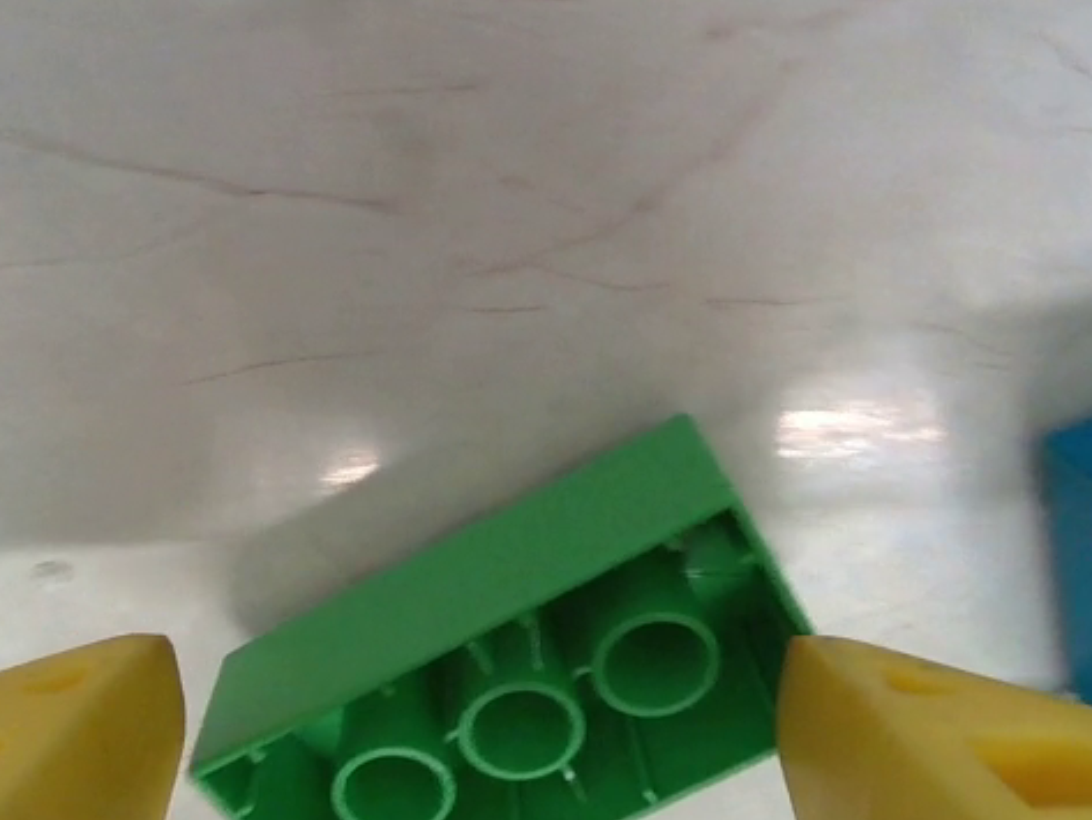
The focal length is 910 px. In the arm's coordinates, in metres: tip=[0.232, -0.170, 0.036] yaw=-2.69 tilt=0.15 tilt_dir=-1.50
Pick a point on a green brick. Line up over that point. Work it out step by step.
Green brick: pixel (564, 668)
Going straight down, the gripper lands at: (479, 684)
Gap right in the picture ≈ 0.009 m
Gap up in the picture ≈ -0.001 m
Picture right, in the arm's axes = (cos(yaw), sin(yaw)) = (cos(-2.69), sin(-2.69)) = (-0.900, -0.436)
Picture up, in the arm's axes = (-sin(yaw), cos(yaw)) = (0.436, -0.900)
Move = gap right × picture right + gap up × picture up = 0.009 × (-0.900, -0.436) + (-0.001) × (0.436, -0.900) = (-0.009, -0.003) m
Target = tip + move = (0.232, -0.170) + (-0.009, -0.003) = (0.223, -0.173) m
Distance to move = √((-0.009)² + (-0.003)²) = 0.009 m
Lined up before moving (within 0.02 m)? 0.009 < 0.02, so yes
